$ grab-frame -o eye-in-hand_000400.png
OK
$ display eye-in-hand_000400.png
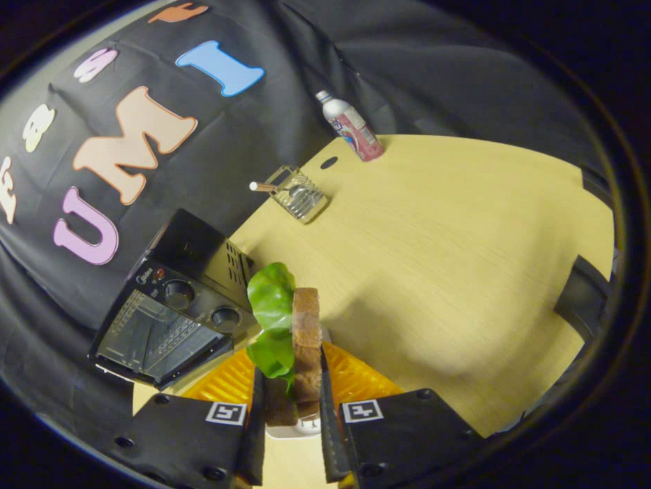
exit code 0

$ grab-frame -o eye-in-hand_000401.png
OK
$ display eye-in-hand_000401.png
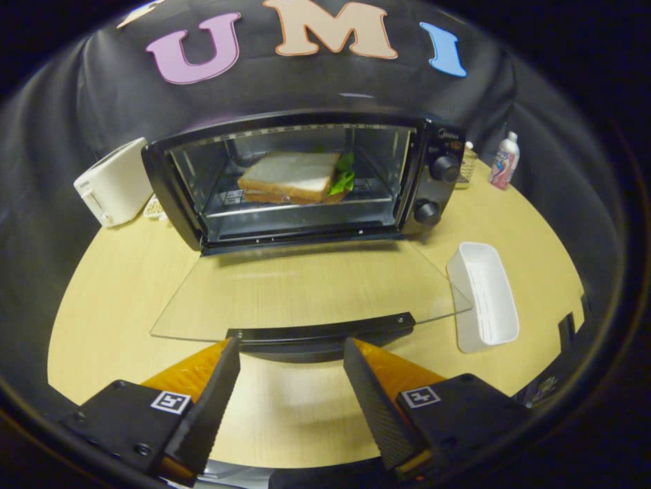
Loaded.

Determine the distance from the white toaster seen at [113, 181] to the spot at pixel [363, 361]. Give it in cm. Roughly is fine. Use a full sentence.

The direct distance between the white toaster seen at [113, 181] and the spot at pixel [363, 361] works out to 53cm.

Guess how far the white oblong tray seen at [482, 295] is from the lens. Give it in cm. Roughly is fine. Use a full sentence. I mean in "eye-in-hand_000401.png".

The camera sees the white oblong tray seen at [482, 295] at a depth of 25cm.

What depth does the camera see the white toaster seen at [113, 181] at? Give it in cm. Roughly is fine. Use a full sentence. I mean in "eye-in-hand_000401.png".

The white toaster seen at [113, 181] appears at a camera distance of 29cm.

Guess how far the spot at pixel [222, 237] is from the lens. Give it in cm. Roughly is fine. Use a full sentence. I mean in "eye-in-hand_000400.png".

As far as I can tell, the spot at pixel [222, 237] is 39cm from the camera.

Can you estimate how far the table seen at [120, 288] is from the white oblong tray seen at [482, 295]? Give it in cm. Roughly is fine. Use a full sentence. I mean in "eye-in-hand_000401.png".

The white oblong tray seen at [482, 295] and the table seen at [120, 288] sit about 55cm from each other.

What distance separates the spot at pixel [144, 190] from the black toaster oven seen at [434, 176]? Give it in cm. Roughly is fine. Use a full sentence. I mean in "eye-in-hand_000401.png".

Measured in 3D, the distance from the spot at pixel [144, 190] to the black toaster oven seen at [434, 176] is 57cm.

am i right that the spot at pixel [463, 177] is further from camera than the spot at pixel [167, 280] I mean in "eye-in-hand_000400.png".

Yes.

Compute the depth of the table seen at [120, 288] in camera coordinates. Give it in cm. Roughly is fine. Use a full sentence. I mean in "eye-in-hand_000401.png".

The picture puts the table seen at [120, 288] at a depth of 25cm.

